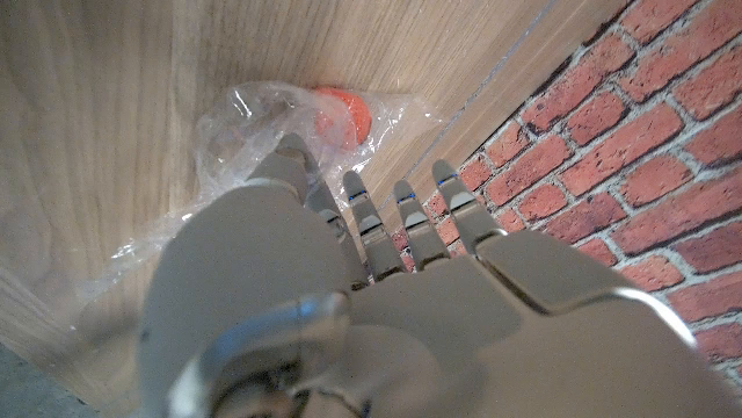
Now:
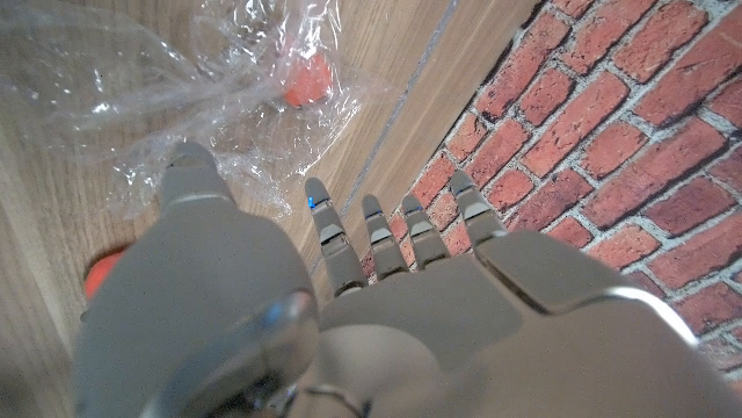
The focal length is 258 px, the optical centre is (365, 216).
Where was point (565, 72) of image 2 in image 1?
[620, 97]
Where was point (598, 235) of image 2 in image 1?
[623, 260]
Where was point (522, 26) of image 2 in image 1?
[584, 43]
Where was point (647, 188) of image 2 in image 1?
[682, 224]
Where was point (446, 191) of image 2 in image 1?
[478, 193]
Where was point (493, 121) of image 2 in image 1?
[537, 133]
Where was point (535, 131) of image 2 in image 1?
[578, 150]
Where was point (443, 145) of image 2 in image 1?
[482, 149]
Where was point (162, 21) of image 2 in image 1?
[304, 77]
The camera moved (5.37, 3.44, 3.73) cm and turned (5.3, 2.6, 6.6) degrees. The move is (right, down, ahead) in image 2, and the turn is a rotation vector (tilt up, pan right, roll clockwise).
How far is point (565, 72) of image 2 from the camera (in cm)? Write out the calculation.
In image 1: (620, 97)
Lens distortion: small, but non-square pixels can throw off triangulation
Estimated depth ≈ 45.7 cm
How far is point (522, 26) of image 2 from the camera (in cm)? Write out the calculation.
In image 1: (584, 43)
Lens distortion: small, but non-square pixels can throw off triangulation
Estimated depth ≈ 47.6 cm
